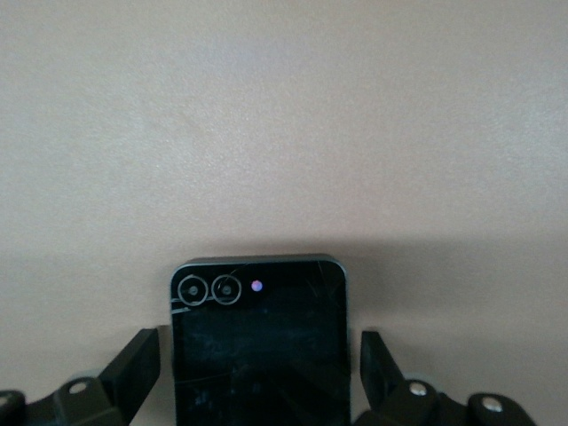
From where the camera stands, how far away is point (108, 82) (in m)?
0.15

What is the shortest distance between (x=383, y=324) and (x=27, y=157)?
172mm

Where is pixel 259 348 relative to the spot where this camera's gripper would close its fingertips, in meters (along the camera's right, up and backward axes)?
(0.000, 0.007, 0.028)

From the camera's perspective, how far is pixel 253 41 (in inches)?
5.87

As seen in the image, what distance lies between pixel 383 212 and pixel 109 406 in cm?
12.1

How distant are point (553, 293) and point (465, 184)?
0.207 ft

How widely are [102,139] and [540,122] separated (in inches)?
7.60

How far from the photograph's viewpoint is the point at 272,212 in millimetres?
150

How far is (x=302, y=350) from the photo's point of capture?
0.14 m

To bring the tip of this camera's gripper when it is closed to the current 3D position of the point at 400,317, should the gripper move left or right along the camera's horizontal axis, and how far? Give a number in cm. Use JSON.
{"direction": "right", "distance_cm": 6.2}

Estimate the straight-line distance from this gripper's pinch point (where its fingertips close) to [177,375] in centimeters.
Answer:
4.4

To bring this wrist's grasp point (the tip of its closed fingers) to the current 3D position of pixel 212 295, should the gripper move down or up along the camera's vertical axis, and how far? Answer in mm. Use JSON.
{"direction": "up", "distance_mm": 28}

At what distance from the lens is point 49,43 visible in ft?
0.48

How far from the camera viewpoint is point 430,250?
0.497 feet

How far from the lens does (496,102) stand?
151 millimetres

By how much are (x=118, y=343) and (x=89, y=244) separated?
0.04 metres

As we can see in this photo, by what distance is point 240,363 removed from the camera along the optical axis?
0.445 feet

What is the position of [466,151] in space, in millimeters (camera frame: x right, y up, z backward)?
(80, 28, -151)

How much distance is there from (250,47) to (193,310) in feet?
0.37

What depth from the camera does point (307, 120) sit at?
15.0 centimetres

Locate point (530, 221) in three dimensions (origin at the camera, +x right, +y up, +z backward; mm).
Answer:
(109, -3, -152)

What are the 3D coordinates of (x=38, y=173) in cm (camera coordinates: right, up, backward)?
(-10.8, 1.8, -14.9)
